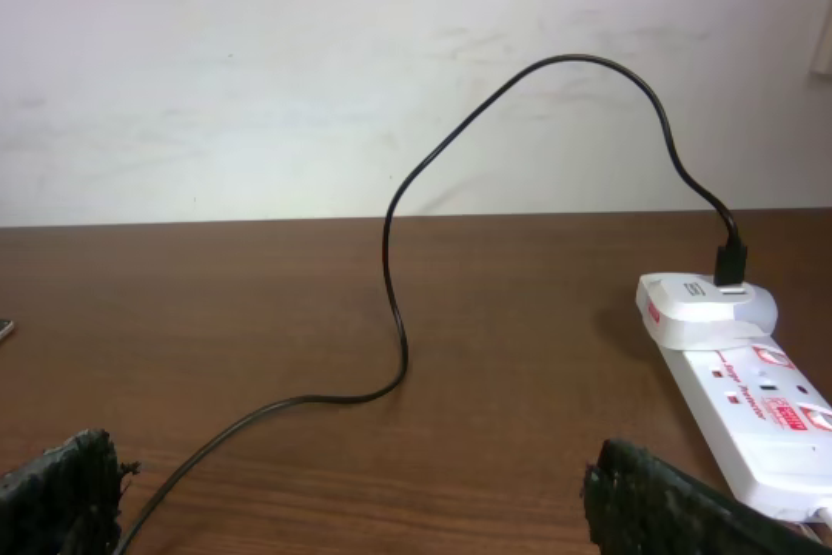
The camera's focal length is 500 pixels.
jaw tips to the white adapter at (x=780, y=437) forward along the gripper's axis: 13.1 cm.
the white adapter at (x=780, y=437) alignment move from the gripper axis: 22.0 cm right, 11.3 cm down.
